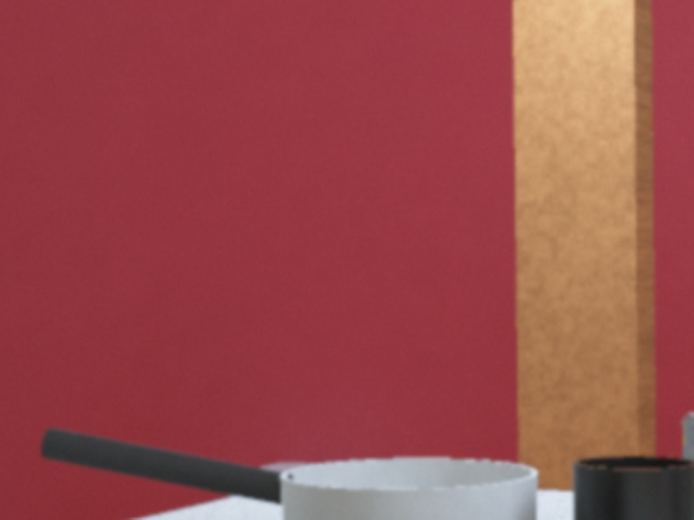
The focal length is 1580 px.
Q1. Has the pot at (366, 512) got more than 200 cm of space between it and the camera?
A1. Nope.

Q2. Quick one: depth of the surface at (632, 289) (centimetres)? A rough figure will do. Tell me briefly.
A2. 248 cm or so.

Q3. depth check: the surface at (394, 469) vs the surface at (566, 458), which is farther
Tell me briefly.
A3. The surface at (566, 458) is more distant.

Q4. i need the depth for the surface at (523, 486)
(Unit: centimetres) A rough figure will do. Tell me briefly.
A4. 100 cm, roughly.

